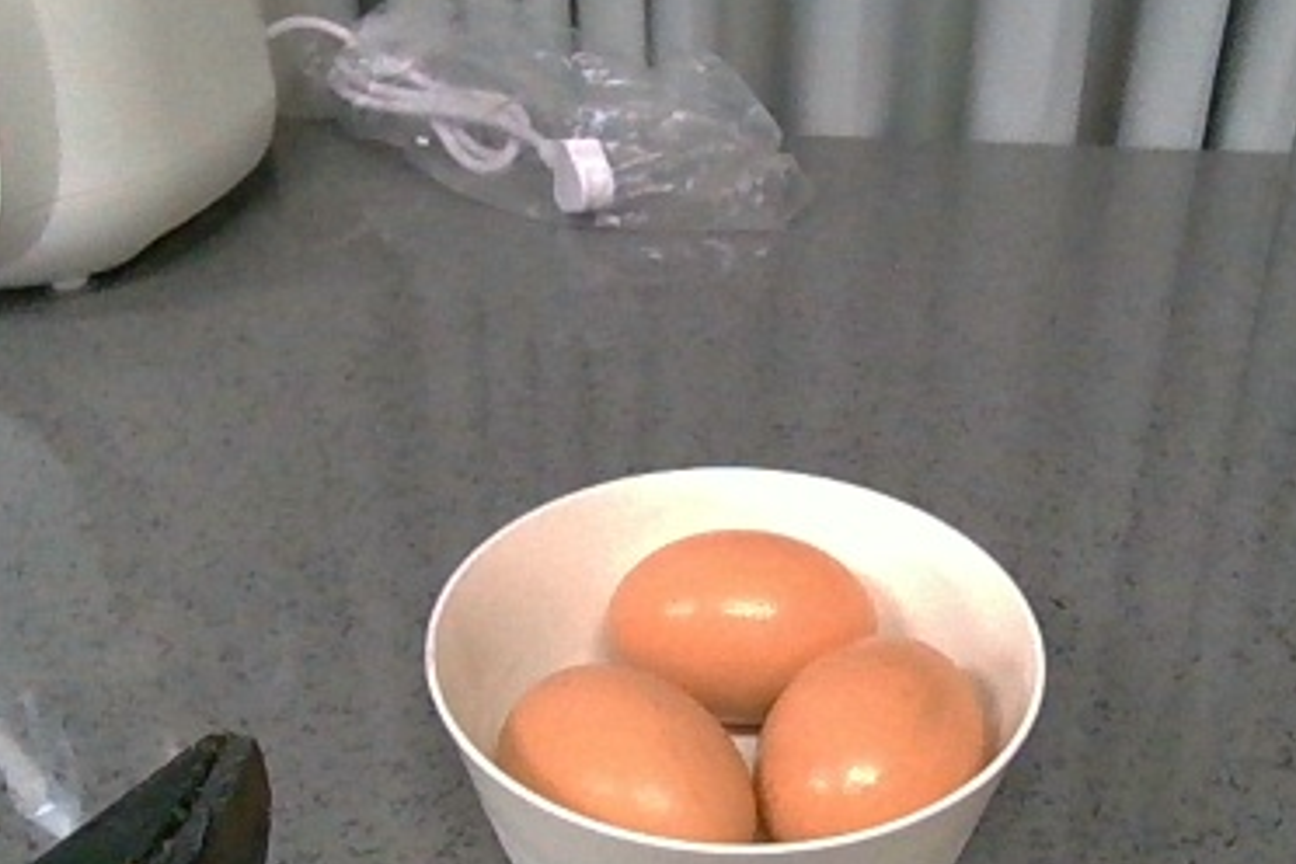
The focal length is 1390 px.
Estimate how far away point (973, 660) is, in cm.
28.4
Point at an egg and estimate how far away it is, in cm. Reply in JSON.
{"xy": [876, 729], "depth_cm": 24.7}
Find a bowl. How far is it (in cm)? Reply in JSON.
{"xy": [520, 607], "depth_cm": 29.0}
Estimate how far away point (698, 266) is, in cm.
55.7
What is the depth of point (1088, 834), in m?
0.290
